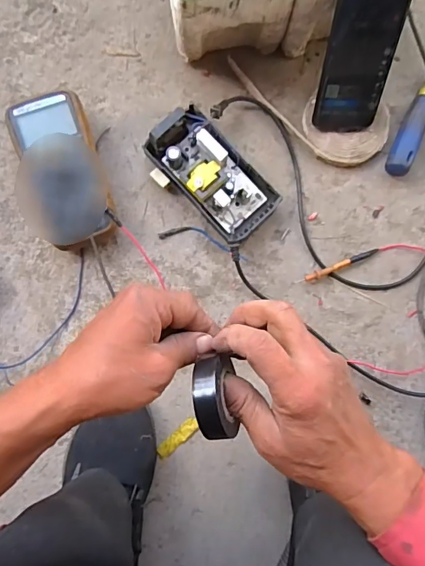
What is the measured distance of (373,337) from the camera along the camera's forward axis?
0.597 meters

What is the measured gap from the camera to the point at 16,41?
1.909 ft

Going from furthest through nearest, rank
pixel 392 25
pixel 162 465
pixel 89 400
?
pixel 162 465, pixel 392 25, pixel 89 400

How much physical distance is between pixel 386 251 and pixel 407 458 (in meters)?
0.347

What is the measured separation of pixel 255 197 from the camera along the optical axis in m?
0.575

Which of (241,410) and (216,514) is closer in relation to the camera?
(241,410)

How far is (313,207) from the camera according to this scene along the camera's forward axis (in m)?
0.597

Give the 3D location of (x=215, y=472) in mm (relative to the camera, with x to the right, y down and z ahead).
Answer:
(4, 243, 561)

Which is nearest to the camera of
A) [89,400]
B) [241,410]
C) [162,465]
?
[89,400]

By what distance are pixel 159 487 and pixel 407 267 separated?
437 mm

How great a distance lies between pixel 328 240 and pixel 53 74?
418mm

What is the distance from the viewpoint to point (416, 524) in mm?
287

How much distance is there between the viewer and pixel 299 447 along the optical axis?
29.4 centimetres

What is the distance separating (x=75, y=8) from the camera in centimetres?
58.9

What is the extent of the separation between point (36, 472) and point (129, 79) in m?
0.516

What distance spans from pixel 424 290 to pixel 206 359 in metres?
0.396

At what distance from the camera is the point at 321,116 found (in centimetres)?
56.7

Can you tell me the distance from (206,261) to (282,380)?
0.313 m

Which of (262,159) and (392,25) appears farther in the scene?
(262,159)

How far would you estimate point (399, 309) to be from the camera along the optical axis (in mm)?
598

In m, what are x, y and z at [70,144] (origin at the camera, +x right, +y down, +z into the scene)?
(-0.172, -0.166, 0.542)

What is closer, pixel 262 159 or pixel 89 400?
pixel 89 400

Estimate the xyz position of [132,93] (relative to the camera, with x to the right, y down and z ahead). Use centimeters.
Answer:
(-10.3, -24.6, 58.8)
